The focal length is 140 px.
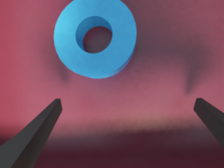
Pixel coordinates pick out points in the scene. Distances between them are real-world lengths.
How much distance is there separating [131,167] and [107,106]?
0.054m

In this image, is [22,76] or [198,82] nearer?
[198,82]

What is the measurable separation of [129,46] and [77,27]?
48mm

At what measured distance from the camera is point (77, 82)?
13.6 cm

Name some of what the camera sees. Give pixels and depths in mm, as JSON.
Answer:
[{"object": "tray", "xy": [123, 102], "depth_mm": 130}]

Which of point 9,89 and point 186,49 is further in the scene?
point 9,89

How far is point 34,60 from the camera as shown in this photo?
0.143 metres

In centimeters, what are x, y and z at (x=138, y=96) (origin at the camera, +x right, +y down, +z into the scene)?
(2.5, 1.2, 12.9)

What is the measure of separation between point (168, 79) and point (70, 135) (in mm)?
107

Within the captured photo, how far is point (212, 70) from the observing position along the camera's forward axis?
122 mm

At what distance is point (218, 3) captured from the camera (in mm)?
123

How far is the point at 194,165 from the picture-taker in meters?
0.108

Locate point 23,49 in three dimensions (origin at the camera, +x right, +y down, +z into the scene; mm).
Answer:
(-92, -36, 145)

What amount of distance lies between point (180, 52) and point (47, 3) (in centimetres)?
14.1

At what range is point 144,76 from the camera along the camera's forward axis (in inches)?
5.07

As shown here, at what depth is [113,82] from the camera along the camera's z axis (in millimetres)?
132

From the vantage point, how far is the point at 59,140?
0.137 metres
